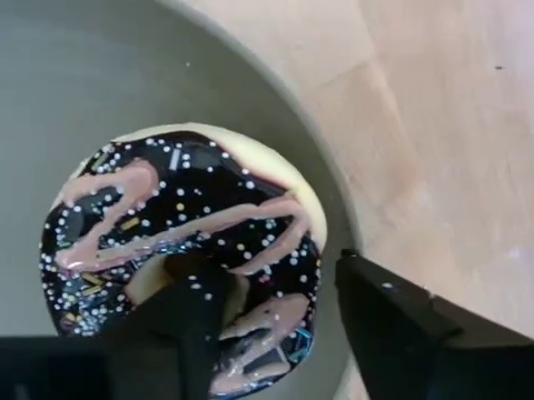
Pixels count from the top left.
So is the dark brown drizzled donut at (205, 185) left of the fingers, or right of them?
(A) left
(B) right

(A) left

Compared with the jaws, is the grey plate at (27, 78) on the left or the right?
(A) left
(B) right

(A) left

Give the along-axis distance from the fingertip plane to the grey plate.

0.5 inches

